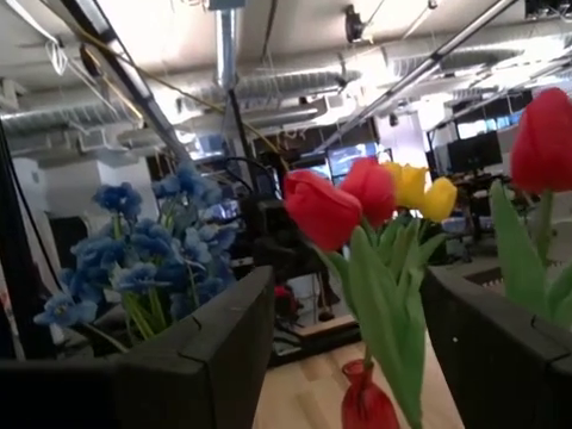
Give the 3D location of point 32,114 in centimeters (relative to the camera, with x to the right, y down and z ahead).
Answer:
(-272.0, -107.3, 435.9)

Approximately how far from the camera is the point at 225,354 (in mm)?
67

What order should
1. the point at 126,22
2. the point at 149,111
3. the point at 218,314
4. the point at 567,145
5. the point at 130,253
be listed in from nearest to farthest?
the point at 218,314, the point at 567,145, the point at 130,253, the point at 126,22, the point at 149,111

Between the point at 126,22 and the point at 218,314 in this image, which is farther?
the point at 126,22

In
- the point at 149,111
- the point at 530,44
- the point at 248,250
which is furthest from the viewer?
the point at 530,44

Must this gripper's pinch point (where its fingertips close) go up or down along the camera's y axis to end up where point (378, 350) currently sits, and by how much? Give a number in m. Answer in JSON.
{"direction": "down", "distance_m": 0.046}

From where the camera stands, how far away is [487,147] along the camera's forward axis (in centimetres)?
444.2

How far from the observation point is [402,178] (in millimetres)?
379

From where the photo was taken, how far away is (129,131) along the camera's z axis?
206.61 inches

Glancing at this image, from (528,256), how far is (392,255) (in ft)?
0.279

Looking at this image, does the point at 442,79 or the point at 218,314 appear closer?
the point at 218,314

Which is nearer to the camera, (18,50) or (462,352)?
(462,352)

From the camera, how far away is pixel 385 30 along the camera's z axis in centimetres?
461.9

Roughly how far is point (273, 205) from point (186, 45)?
394.0 cm

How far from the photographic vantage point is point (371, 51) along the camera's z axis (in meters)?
4.896

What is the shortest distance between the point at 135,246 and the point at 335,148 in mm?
5530

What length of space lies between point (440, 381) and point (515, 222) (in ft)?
1.542

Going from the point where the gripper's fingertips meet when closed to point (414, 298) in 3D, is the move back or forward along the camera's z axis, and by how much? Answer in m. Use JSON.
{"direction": "forward", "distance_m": 0.099}

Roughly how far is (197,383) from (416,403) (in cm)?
16.1

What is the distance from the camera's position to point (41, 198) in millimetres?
5188

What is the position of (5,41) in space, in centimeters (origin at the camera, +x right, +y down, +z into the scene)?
(-242.7, -150.6, 353.3)

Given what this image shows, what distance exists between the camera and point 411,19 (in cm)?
448.3

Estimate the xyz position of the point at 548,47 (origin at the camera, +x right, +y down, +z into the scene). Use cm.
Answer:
(351.8, -224.6, 487.9)

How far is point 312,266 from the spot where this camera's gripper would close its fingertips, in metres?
0.463

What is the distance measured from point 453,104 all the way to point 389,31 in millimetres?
1482

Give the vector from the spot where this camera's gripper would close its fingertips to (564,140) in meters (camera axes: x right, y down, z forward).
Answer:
(0.099, -0.051, 0.046)

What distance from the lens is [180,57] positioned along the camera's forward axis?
4.221m
